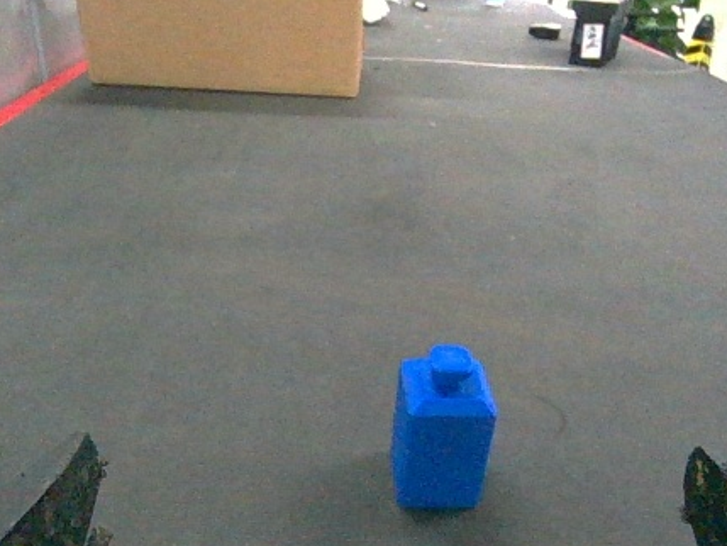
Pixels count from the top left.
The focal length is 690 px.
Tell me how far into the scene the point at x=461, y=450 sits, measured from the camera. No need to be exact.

35 cm

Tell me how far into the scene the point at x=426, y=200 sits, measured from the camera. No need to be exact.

78 cm

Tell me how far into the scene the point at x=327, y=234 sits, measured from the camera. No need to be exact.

69 cm

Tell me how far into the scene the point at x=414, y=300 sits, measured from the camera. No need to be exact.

58 cm

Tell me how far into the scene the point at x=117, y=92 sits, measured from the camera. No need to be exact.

114 cm

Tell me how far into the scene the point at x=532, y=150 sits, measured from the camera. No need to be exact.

98 cm

